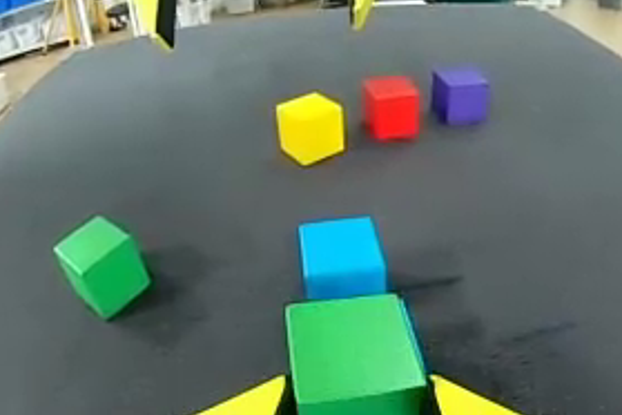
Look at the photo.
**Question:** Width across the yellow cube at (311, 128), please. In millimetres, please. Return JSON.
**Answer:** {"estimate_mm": 41}

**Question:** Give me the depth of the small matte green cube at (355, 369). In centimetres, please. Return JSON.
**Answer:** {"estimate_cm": 10.0}

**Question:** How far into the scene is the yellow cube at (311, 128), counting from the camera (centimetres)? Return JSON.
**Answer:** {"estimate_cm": 27.5}

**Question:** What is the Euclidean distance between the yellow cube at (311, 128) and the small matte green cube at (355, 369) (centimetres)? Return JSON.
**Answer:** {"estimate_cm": 19.8}

